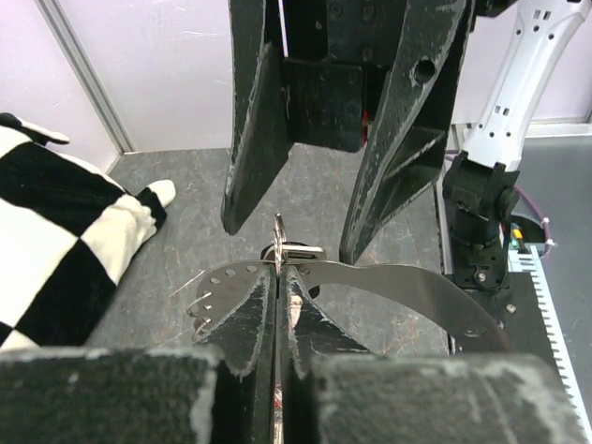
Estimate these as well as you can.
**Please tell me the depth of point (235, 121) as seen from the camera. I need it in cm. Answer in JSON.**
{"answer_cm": 18.4}

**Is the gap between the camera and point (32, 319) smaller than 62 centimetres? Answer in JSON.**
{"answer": true}

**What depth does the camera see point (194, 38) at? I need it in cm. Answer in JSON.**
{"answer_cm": 79.1}

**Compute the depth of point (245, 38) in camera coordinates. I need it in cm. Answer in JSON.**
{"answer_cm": 17.9}

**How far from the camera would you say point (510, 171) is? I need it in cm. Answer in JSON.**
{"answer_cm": 50.3}

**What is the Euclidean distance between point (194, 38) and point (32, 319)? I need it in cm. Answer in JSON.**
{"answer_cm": 58.5}

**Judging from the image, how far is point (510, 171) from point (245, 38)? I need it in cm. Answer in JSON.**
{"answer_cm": 43.2}

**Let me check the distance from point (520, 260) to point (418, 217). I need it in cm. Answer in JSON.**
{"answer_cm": 16.1}

